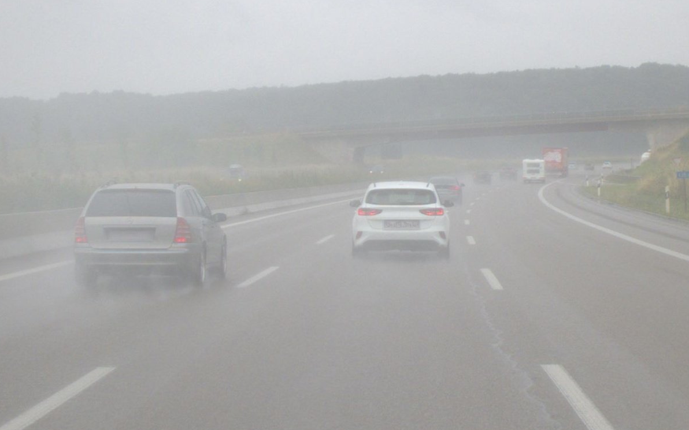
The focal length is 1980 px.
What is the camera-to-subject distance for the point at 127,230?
944 inches

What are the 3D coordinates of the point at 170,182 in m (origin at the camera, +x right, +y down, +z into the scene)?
(-2.10, -0.39, 24.05)

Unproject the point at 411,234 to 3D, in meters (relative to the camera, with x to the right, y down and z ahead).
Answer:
(1.16, 0.34, 34.16)

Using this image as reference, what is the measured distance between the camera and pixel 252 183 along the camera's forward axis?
949 inches

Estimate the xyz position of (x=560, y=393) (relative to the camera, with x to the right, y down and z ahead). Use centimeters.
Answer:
(156, 128, 1421)

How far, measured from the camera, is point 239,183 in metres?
24.2

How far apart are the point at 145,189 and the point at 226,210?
105cm

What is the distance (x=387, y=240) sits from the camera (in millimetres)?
34194

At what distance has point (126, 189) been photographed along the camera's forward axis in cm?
2421

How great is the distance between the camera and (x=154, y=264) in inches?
940

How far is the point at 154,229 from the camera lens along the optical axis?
2397 cm

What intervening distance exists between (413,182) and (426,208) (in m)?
0.80

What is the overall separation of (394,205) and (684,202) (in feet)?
133

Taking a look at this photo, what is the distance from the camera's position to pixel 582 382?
14711mm

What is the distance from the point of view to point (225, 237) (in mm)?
24207

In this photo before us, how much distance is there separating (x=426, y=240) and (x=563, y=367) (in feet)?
59.3
